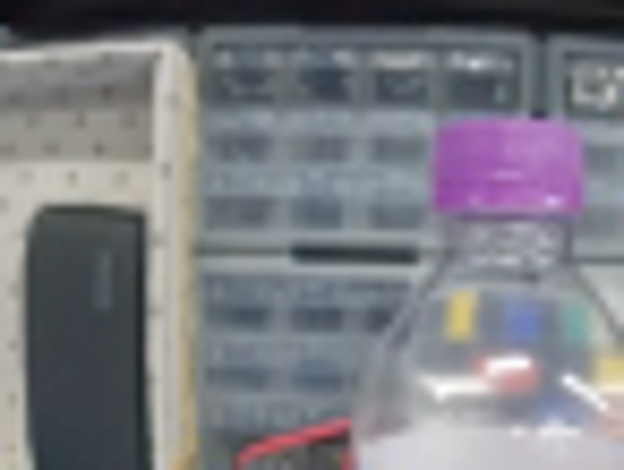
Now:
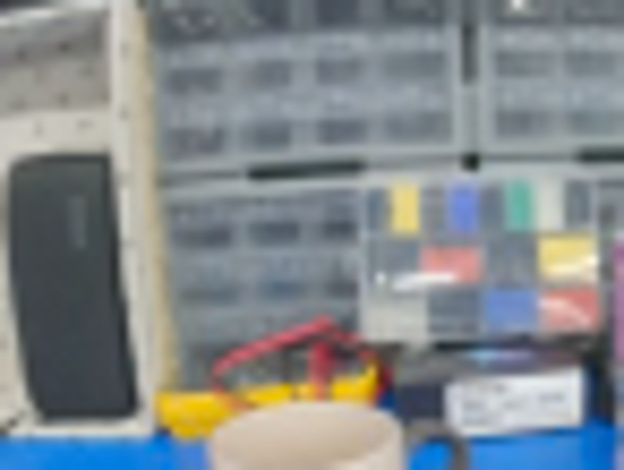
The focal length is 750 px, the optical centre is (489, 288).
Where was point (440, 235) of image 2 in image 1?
[495, 335]
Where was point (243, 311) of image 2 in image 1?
[274, 399]
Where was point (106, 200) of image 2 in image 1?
[137, 262]
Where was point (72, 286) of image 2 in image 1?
[91, 349]
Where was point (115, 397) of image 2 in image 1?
out of view
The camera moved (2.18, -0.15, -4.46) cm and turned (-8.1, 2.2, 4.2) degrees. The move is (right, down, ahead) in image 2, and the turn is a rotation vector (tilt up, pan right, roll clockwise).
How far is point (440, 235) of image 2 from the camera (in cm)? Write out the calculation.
Match in image 1: (495, 335)
Lens distortion: small
Without the rotation = (495, 335) rotated by (8.1, -2.2, -4.2) degrees = (466, 229)
Parallax in x = 466 - 440 = 26 px
Pixels from centre = 466 - 489 = -23 px
Depth = (focal length * move right - pixels from centre * move ahead) / parallax = (750 * 2.18 - (-23) * (-4.46)) / 26 = (1635 - 102.58) / 26 = 1532.42 / 26 = 58.9 cm
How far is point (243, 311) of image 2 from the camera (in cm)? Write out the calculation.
Match in image 1: (274, 399)
Lens distortion: too large to triangulate
Estimated depth ~ 63.6 cm
